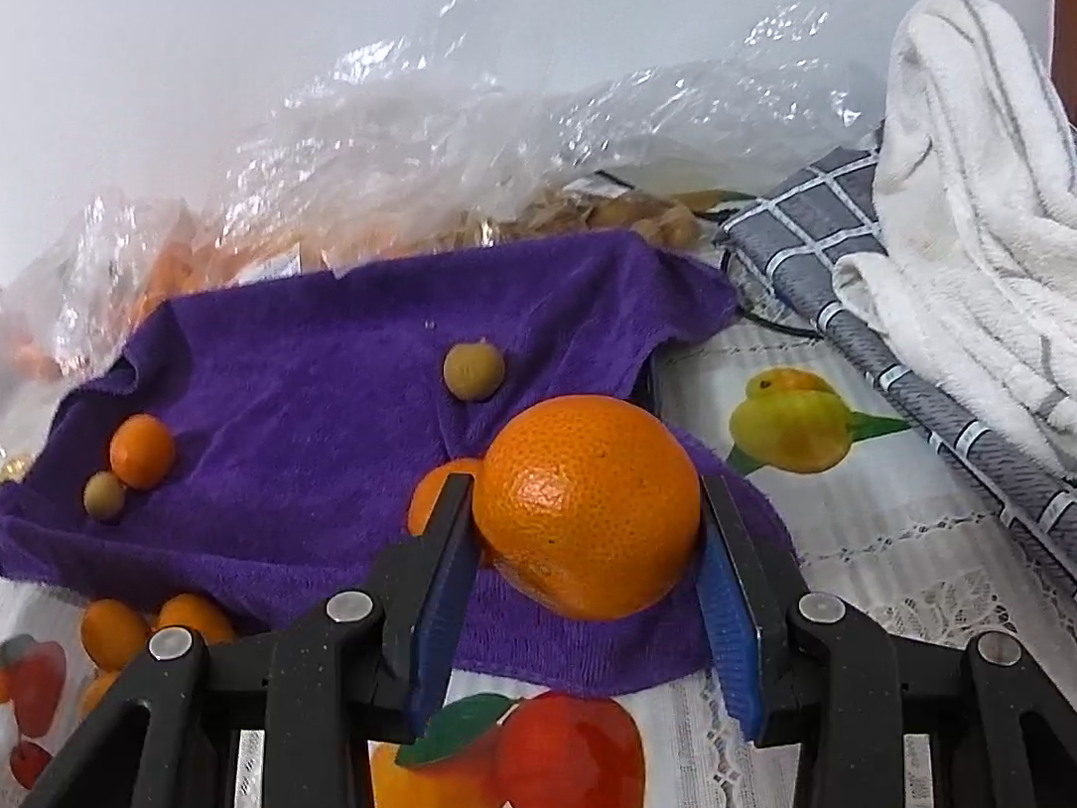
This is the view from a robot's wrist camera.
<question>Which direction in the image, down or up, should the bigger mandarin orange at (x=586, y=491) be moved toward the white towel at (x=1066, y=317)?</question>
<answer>up</answer>
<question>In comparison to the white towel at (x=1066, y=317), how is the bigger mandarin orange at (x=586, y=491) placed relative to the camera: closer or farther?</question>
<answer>closer</answer>
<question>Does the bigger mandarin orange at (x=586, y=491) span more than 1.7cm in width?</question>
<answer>Yes.</answer>
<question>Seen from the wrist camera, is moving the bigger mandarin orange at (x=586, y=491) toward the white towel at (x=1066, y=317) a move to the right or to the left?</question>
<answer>right</answer>
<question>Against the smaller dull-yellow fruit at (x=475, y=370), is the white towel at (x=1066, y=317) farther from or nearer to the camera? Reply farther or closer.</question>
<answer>closer</answer>
